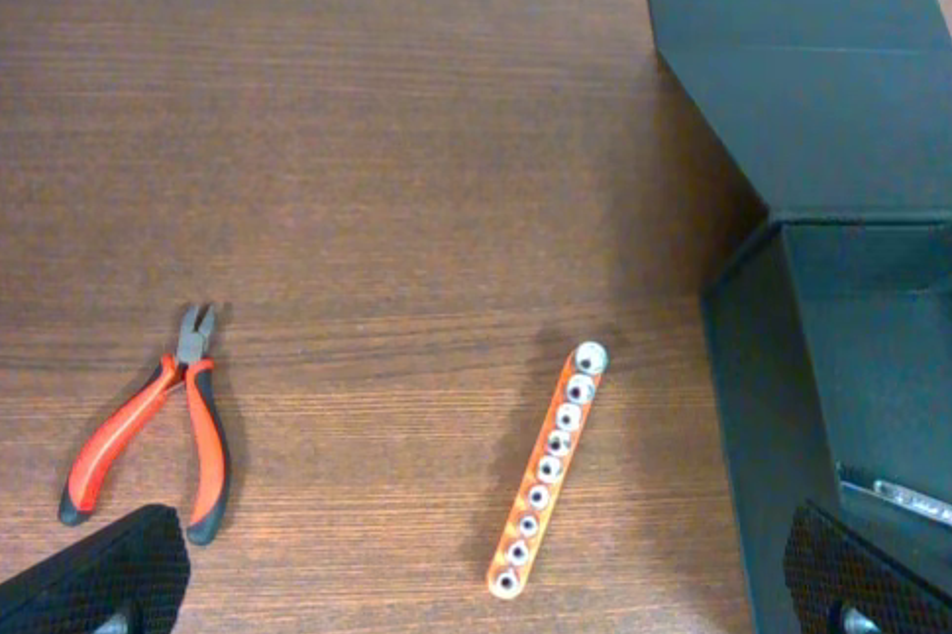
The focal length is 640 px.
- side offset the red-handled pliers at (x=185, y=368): Left by 14.2 centimetres.
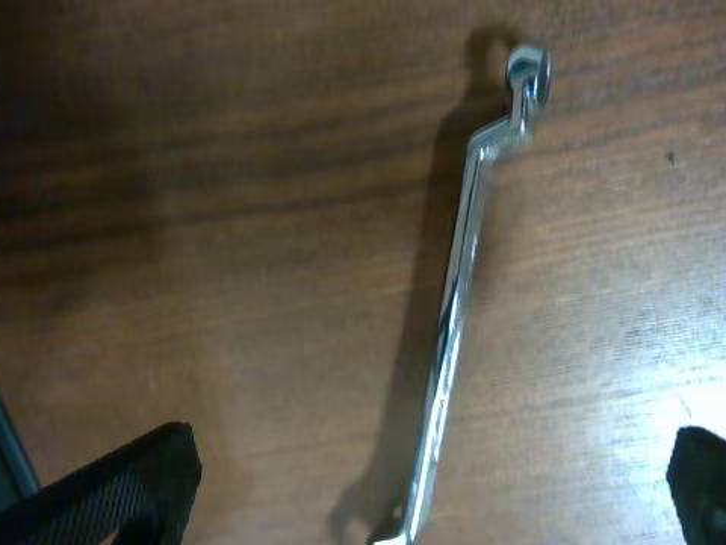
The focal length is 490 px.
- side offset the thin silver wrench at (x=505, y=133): Right by 1.9 centimetres.
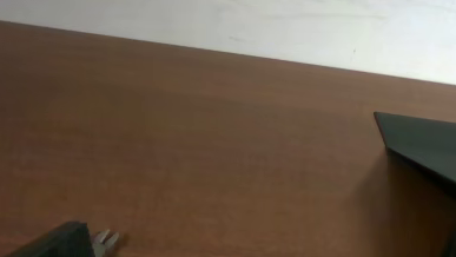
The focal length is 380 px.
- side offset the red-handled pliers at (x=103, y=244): Left by 12.3 centimetres.
